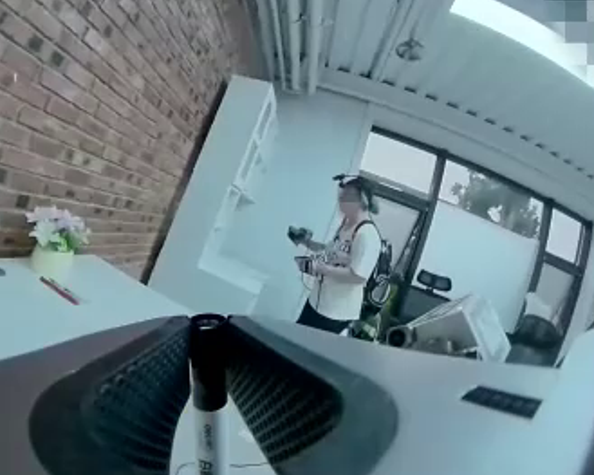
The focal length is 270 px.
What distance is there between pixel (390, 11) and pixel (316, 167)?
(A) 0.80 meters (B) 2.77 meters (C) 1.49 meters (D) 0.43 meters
(C) 1.49 meters

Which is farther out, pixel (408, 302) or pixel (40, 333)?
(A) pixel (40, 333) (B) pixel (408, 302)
(B) pixel (408, 302)

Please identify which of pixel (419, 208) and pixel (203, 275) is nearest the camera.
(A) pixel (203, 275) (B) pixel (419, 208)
(A) pixel (203, 275)

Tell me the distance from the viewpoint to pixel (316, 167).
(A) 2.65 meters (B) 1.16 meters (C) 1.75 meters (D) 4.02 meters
(A) 2.65 meters

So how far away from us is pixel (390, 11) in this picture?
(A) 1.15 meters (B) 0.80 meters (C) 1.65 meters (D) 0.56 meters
(C) 1.65 meters

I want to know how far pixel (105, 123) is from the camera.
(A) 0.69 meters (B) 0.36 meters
(A) 0.69 meters

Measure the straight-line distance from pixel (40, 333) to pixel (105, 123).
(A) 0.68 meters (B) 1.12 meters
(A) 0.68 meters

